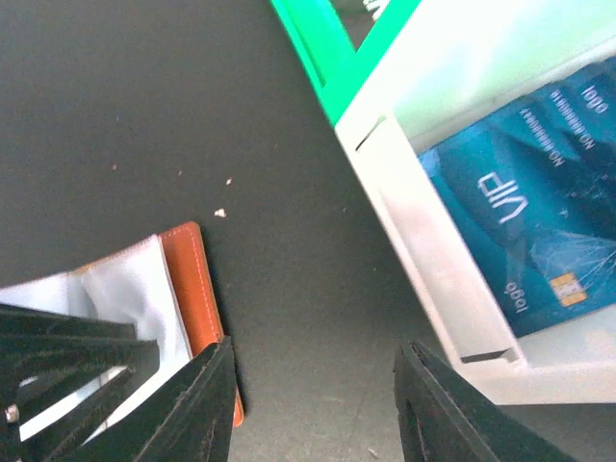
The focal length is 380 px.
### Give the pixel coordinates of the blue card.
[525, 207]

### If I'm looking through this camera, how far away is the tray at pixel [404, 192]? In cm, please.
Approximately 13.7 cm

